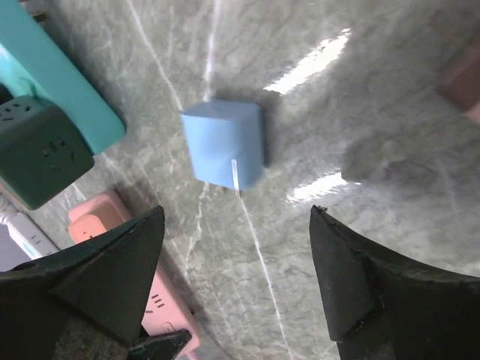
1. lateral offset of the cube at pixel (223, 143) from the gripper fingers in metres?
0.006 meters left
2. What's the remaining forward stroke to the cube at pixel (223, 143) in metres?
Approximately 0.031 meters
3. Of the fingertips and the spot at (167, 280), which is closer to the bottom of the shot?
The spot at (167, 280)
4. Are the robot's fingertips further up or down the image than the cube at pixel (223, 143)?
Down
